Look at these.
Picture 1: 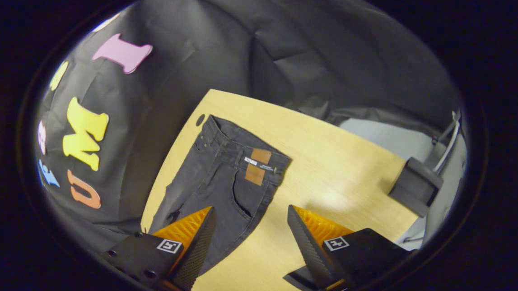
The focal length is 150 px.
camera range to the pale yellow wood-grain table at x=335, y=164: 17.6 cm
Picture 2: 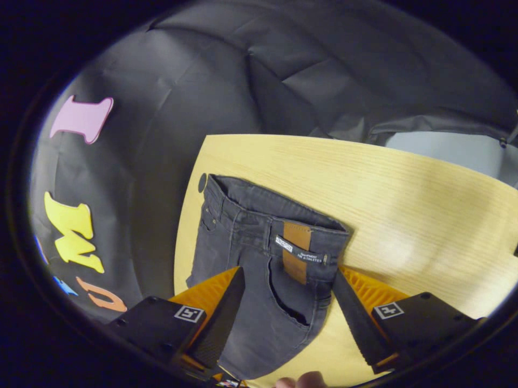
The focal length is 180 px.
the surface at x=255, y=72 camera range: 50.5 cm
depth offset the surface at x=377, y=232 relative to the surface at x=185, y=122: -39.6 cm
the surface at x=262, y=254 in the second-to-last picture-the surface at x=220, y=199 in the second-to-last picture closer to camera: The surface at x=262, y=254 in the second-to-last picture
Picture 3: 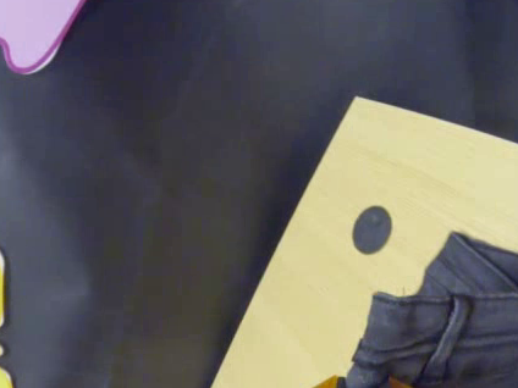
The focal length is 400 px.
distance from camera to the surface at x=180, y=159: 46.8 cm
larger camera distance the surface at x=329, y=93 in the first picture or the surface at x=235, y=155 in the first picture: The surface at x=329, y=93 in the first picture
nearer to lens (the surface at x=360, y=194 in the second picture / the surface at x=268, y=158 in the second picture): The surface at x=360, y=194 in the second picture
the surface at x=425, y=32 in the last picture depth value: 47.6 cm
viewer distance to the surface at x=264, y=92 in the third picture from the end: 77.5 cm
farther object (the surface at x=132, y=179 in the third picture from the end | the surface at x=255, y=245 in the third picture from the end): The surface at x=132, y=179 in the third picture from the end
